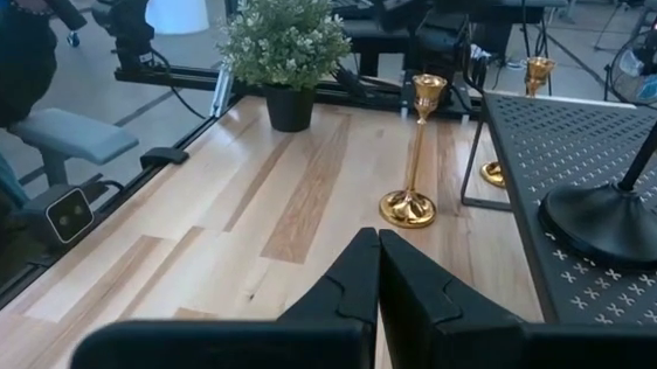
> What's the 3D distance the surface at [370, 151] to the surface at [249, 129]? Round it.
8 in.
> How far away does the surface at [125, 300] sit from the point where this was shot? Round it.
13 in.
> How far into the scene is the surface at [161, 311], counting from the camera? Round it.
13 in.
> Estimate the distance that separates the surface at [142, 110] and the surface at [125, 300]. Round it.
101 in.
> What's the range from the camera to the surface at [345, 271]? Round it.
3 in.
